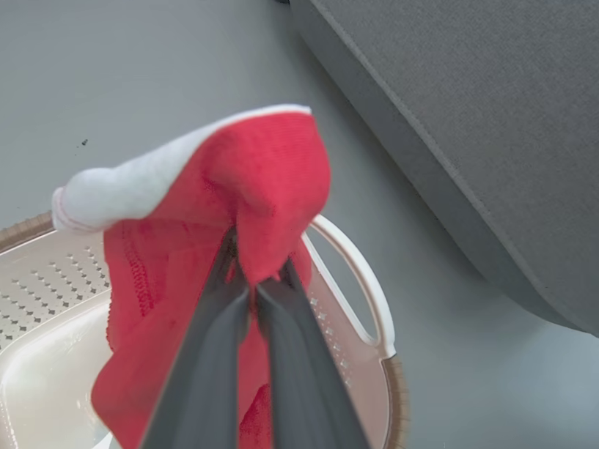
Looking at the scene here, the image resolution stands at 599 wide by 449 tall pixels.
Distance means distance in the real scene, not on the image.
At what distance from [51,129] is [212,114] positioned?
0.616 feet

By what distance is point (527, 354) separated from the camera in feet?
1.506

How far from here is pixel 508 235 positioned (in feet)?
1.134

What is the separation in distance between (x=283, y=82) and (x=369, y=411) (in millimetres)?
422

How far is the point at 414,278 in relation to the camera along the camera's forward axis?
1.476 ft

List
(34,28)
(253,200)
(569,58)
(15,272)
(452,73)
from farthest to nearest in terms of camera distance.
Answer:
(34,28), (452,73), (569,58), (15,272), (253,200)

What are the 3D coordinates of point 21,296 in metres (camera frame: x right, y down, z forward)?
(-0.204, 0.054, 0.241)

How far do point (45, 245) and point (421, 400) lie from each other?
1.271ft

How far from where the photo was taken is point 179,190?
0.088 meters

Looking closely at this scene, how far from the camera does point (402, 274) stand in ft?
1.465

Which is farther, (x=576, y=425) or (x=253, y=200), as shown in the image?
(x=576, y=425)

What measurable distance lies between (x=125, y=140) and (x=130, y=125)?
22 mm

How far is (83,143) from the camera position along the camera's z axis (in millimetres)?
377

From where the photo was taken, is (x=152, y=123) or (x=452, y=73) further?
(x=152, y=123)

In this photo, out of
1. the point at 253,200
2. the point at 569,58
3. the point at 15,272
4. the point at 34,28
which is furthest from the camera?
the point at 34,28

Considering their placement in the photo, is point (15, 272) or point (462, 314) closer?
point (15, 272)

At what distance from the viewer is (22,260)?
210 mm

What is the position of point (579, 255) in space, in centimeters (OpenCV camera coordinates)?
(22.3, 2.4, 30.2)

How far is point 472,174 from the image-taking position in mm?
347

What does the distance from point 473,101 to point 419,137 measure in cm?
7.1

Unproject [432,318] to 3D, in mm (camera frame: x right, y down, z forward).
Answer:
(155, 110, 437)

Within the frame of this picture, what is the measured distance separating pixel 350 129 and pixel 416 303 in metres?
0.245

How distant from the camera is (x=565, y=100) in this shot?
26.5cm
